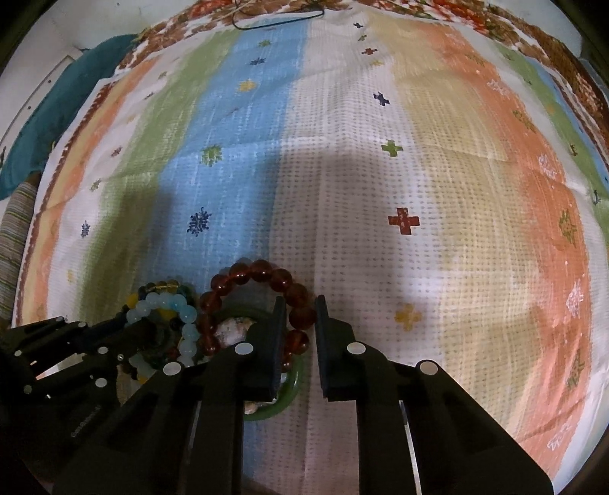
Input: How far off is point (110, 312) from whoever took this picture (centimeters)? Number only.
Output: 14.5
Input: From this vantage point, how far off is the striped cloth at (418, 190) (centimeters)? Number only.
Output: 13.8
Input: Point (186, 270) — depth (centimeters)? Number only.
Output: 14.9
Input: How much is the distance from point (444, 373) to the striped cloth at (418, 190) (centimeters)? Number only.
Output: 11.6
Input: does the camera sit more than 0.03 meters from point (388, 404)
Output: Yep
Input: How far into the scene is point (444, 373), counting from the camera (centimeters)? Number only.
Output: 6.0
